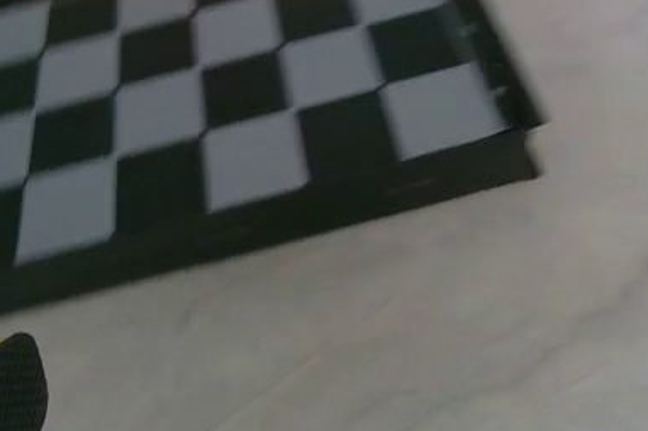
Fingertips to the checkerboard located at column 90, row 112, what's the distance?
251mm
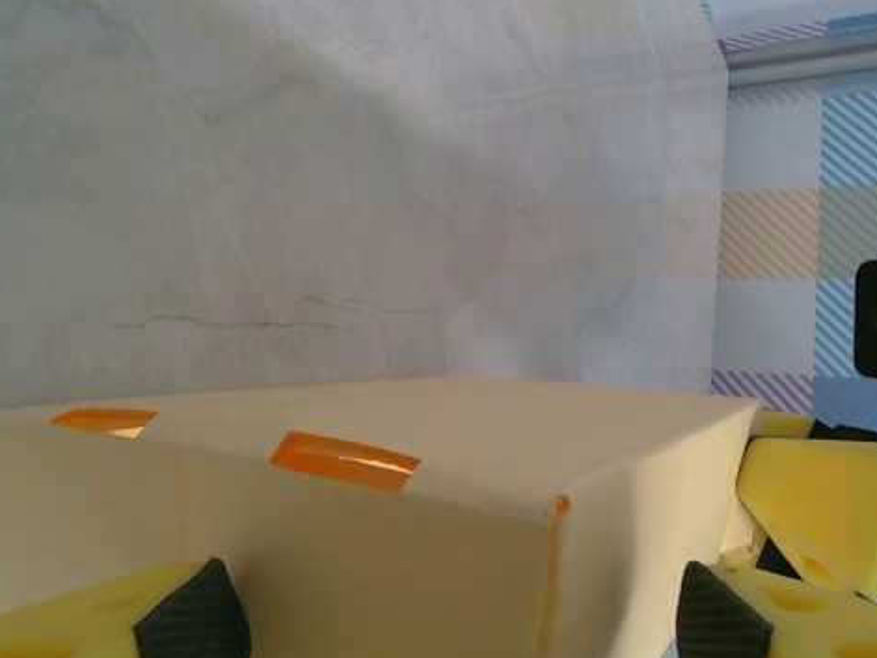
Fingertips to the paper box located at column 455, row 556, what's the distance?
21mm
